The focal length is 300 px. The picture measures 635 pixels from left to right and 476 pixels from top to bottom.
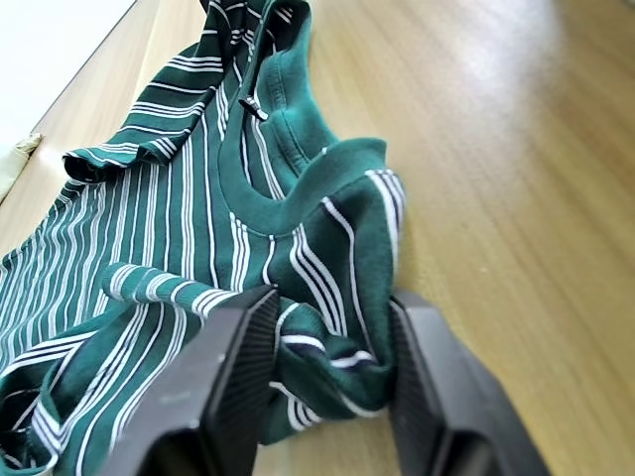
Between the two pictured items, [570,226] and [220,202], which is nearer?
[570,226]

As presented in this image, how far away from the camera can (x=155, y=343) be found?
140 millimetres

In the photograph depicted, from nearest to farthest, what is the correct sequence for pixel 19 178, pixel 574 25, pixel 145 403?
pixel 145 403 → pixel 574 25 → pixel 19 178

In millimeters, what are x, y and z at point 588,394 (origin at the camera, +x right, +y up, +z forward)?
(66, -34, 73)

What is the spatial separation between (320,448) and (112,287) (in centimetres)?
12.4

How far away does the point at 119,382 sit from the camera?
139mm

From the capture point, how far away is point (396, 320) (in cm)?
7.6

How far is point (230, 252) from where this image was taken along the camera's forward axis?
13.9cm

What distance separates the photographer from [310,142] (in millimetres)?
145

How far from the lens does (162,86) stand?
24.5 centimetres

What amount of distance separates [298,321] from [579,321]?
0.251 ft

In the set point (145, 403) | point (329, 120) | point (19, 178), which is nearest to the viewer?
point (145, 403)

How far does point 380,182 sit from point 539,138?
0.06 m

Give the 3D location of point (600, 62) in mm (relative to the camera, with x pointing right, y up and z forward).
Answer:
(93, 65, 98)

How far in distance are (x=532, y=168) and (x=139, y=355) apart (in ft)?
0.58

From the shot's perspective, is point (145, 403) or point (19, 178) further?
point (19, 178)

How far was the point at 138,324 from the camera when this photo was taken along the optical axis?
151 mm

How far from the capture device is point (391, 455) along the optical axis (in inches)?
3.61

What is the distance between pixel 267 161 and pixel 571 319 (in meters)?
0.13

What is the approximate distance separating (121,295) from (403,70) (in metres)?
0.17

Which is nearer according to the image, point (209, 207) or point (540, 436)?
point (540, 436)

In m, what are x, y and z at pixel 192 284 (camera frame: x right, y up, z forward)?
(-0.055, -0.011, 0.127)

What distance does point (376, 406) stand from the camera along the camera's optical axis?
3.03 inches
